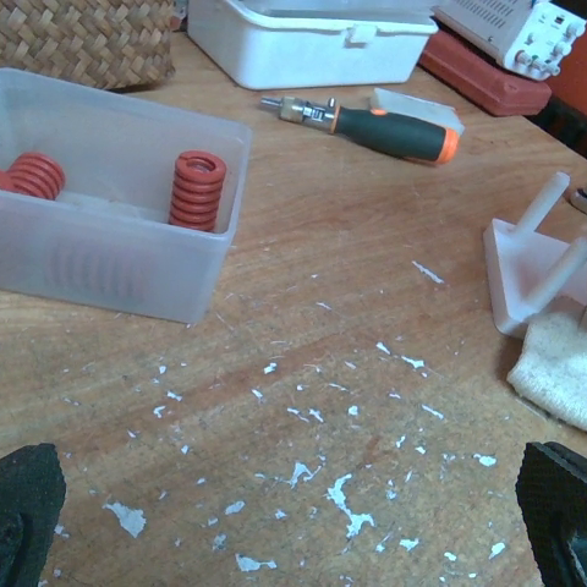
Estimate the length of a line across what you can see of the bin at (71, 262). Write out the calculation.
Physical size ~ 12.1 cm
Opposite edges: (39, 295), (88, 87)
Apparent size = sqrt((88 - 39)**2 + (295 - 87)**2) = 214 px
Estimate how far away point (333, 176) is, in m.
0.407
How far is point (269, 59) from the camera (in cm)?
45.7
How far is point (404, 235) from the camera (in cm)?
37.4
